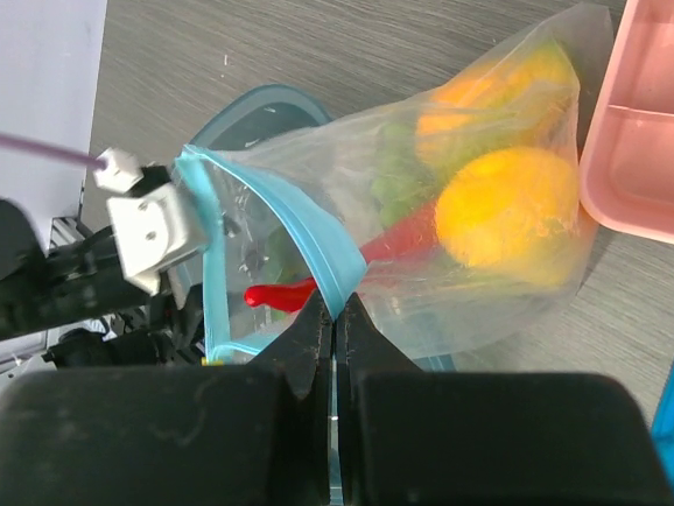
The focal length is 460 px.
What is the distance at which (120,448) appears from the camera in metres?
0.032

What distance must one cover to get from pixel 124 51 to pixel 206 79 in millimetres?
168

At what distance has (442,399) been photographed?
0.111 feet

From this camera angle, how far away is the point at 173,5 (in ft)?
1.740

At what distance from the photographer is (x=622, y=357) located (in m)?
0.330

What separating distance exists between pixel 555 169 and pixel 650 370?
0.176 meters

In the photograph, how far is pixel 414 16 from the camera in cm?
37.1

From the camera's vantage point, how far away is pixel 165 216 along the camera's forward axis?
25.7cm

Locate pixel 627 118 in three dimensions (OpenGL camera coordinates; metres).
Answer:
(0.195, 0.090, -0.297)

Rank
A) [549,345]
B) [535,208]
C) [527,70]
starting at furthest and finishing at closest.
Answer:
1. [549,345]
2. [527,70]
3. [535,208]

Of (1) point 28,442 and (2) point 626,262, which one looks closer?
(1) point 28,442

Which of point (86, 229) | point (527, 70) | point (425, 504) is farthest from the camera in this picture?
point (86, 229)

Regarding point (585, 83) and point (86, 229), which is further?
point (86, 229)

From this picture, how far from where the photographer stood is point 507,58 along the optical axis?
0.298 metres

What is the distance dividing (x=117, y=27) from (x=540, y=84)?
0.555m

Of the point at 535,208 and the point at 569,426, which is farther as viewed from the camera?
the point at 535,208

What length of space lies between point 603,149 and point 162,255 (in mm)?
268

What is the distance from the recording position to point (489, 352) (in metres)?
0.387

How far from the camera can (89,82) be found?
65.9cm

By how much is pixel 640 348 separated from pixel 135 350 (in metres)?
0.562

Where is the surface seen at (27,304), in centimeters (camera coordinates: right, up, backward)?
(-18.7, -3.1, -27.7)

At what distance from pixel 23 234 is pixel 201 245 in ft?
0.317

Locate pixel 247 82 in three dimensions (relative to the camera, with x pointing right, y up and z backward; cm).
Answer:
(-9.5, 18.3, -48.6)
